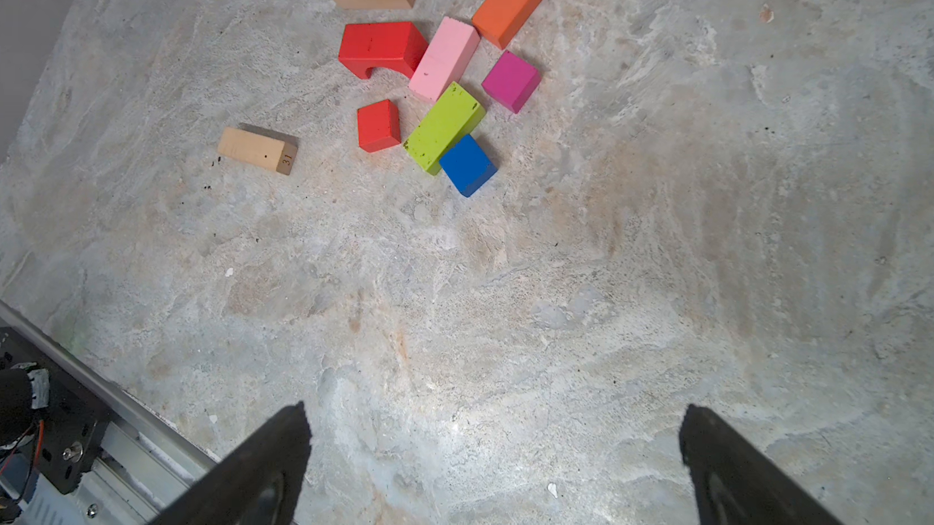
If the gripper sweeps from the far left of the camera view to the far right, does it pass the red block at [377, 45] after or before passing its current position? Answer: before
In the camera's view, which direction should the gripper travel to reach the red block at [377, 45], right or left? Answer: left
